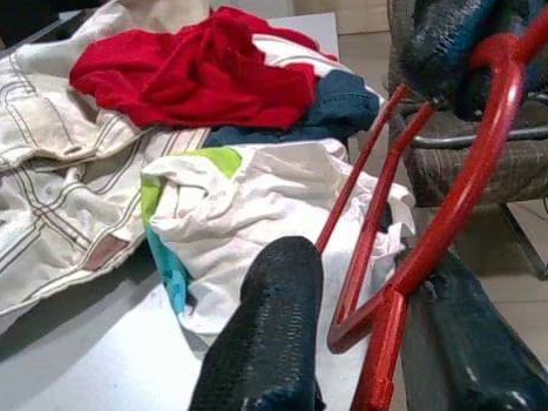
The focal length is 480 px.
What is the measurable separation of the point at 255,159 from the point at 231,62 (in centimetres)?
14.4

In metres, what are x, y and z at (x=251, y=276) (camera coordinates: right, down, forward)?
(-0.004, 0.013, 0.089)

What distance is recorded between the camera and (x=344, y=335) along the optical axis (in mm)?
102

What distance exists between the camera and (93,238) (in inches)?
16.34

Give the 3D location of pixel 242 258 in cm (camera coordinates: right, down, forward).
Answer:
(-2.3, 4.0, 35.2)

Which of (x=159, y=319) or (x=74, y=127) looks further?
(x=74, y=127)

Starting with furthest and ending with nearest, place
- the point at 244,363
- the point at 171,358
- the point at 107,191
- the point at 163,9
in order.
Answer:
the point at 163,9
the point at 107,191
the point at 171,358
the point at 244,363

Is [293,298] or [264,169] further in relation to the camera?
[264,169]

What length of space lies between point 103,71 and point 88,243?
21.8 centimetres

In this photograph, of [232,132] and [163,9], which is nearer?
[232,132]

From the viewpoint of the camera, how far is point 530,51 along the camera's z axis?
72 millimetres

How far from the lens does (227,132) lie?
487 mm

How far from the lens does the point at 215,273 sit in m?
0.356

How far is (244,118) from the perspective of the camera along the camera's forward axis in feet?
1.609

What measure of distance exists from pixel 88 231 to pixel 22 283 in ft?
0.213

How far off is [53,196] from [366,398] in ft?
1.361

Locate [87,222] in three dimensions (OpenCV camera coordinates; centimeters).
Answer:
(-15.8, 1.5, 42.1)

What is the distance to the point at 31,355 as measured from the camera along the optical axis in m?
0.357

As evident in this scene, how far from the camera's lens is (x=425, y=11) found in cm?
11.6

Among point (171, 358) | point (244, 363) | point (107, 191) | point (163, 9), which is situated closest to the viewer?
point (244, 363)

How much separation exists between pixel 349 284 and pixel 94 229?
0.345m

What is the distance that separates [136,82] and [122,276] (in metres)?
0.222

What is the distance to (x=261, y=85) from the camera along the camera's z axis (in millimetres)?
494
